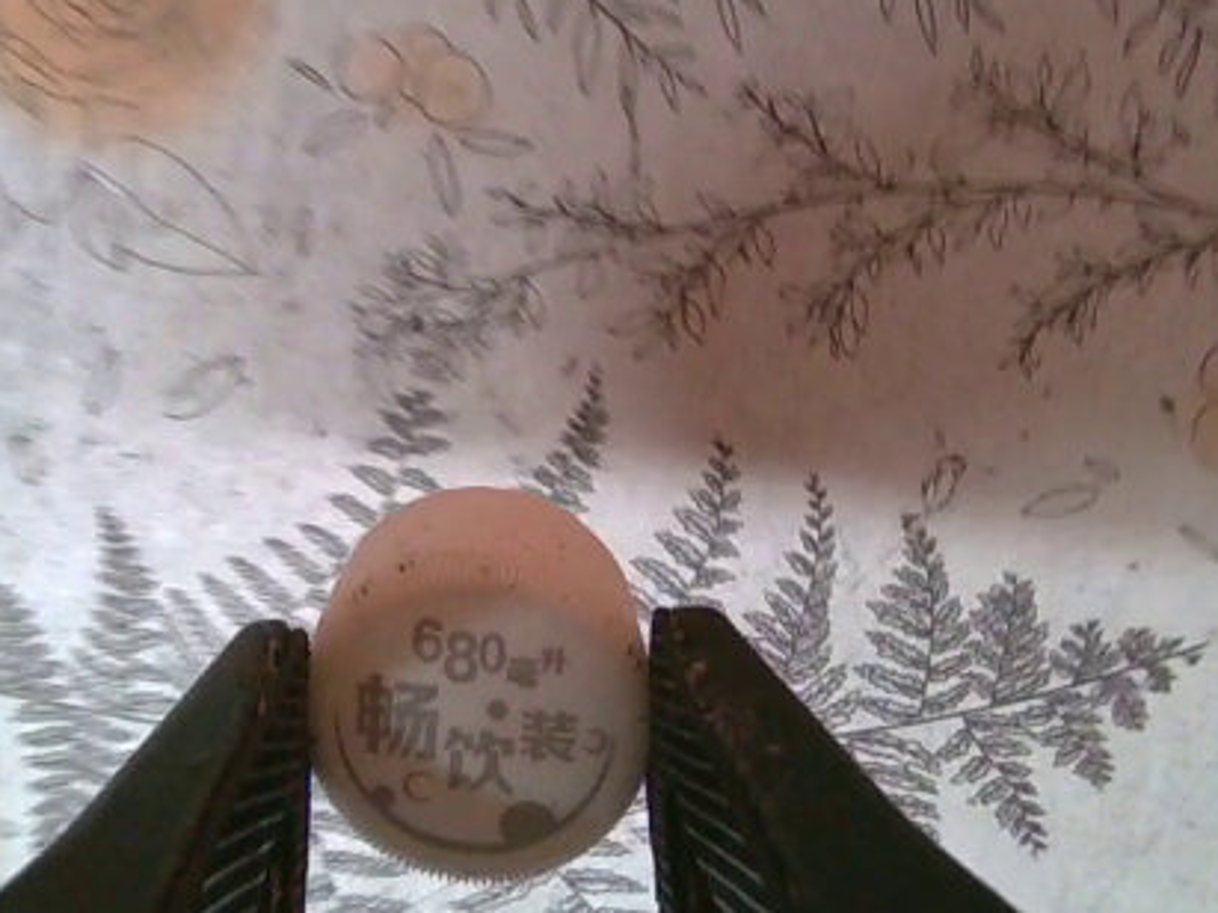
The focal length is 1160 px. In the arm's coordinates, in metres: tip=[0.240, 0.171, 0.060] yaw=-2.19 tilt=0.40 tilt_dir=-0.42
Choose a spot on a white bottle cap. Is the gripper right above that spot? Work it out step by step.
White bottle cap: at (481, 715)
Going straight down, the gripper lands at: (476, 673)
Offset right in the picture: about 0.001 m
Offset up in the picture: about -0.001 m
Picture right, in the arm's axes = (cos(yaw), sin(yaw)) = (cos(-2.19), sin(-2.19)) = (-0.580, -0.814)
Picture up, in the arm's axes = (-sin(yaw), cos(yaw)) = (0.814, -0.580)
Move = offset right * picture right + offset up * picture up = 0.001 * (-0.580, -0.814) + (-0.001) * (0.814, -0.580) = (-0.001, 0.000) m
New position = tip + move = (0.240, 0.171) + (-0.001, 0.000) = (0.239, 0.171) m
Length of the move = sqrt((-0.001)^2 + 0.000^2) = 0.001 m
Lined up (within 0.02 m)? 0.001 < 0.02, so yes
